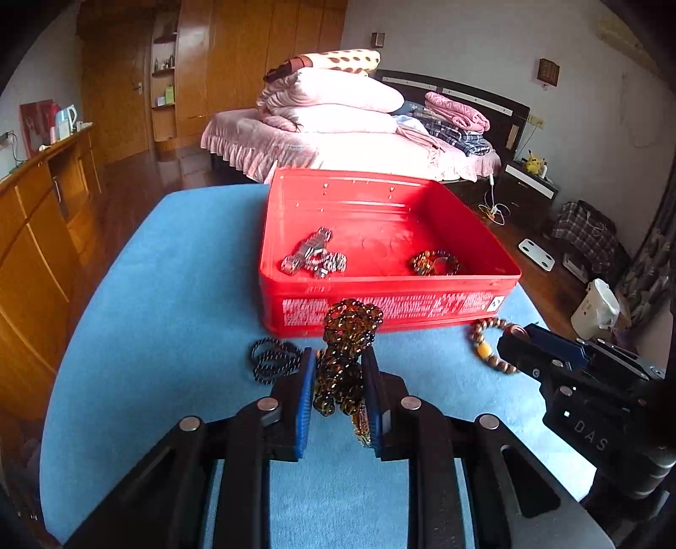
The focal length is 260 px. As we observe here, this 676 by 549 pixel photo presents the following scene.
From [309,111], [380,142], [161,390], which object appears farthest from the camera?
[380,142]

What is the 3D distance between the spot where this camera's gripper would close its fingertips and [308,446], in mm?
80

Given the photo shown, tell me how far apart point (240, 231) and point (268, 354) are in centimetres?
19.2

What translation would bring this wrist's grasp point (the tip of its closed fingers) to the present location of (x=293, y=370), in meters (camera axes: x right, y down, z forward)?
(-0.034, 0.029, 0.061)

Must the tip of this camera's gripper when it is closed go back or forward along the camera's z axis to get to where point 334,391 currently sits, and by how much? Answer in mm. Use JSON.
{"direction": "back", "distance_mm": 21}

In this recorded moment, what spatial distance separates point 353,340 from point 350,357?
10 mm

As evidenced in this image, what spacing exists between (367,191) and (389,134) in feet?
3.73

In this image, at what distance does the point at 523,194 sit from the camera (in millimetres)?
1566

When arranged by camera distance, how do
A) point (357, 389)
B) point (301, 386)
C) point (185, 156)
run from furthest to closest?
point (185, 156), point (357, 389), point (301, 386)

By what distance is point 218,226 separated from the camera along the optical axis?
32.7 cm

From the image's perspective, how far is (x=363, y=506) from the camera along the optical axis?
124 mm

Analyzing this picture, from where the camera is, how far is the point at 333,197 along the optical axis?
369 mm

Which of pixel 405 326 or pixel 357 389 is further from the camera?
pixel 405 326

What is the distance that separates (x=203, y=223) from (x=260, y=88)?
3316 millimetres

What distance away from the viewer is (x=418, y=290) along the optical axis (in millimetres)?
196

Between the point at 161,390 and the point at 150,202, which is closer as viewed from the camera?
the point at 161,390

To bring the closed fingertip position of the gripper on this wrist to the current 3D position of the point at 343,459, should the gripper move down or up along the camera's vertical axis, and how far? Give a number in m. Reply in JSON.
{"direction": "down", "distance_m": 0.082}

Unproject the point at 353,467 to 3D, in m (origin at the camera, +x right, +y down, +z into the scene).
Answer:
(0.010, 0.122, 0.145)

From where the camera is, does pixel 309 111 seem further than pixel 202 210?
Yes

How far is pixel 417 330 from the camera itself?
0.778ft

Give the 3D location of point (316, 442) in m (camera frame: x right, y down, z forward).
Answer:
(-0.015, 0.107, 0.156)

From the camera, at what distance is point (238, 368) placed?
0.19 metres

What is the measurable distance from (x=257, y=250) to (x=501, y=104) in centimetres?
259.5

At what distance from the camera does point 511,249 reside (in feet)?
4.73

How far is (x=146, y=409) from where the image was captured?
0.15m

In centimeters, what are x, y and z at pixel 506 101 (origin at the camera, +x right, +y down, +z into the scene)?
(152.4, -168.0, 150.5)
